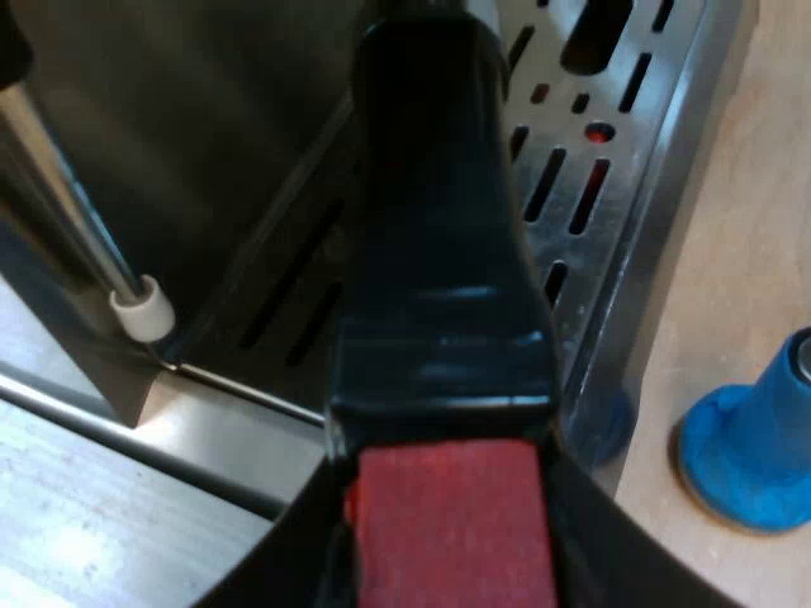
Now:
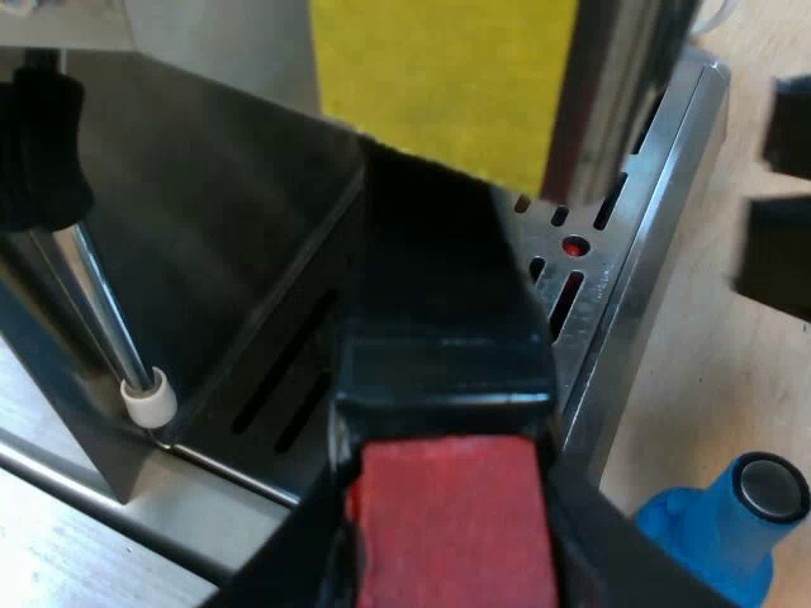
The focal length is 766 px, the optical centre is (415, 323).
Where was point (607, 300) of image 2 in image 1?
[637, 191]
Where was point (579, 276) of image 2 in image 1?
[605, 164]
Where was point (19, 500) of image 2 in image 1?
[25, 433]
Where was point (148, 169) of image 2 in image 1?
[109, 42]
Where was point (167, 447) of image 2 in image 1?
[174, 368]
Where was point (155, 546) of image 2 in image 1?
[167, 469]
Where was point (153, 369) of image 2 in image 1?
[144, 276]
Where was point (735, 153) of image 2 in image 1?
[771, 39]
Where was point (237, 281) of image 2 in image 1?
[233, 189]
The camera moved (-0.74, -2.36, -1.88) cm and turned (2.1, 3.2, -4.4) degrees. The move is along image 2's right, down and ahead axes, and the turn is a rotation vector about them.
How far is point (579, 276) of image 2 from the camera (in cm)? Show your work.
In image 1: (605, 164)
Lens distortion: small
Corrected for the turn = (605, 164) rotated by (-2.1, -3.2, 4.4) degrees = (569, 208)
Shift in y = 208 - 276 = -68 px
Pixels from centre = 208 - 323 = -115 px
Depth = (focal length · move down - pixels from centre · move ahead) / shift = (766 · (-2.36) - (-115) · (-1.88)) / (-68) = (-1807.76 - 216.2) / (-68) = -2023.96 / (-68) = 29.8 cm
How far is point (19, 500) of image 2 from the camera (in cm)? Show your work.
In image 1: (25, 433)
Lens distortion: small
Corrected for the turn = (25, 433) rotated by (-2.1, -3.2, 4.4) degrees = (-42, 433)
Shift in y = 433 - 500 = -67 px
Pixels from centre = 433 - 323 = 110 px
Depth = (focal length · move down - pixels from centre · move ahead) / shift = (766 · (-2.36) - 110 · (-1.88)) / (-67) = (-1807.76 - (-206.8)) / (-67) = -1600.96 / (-67) = 23.9 cm
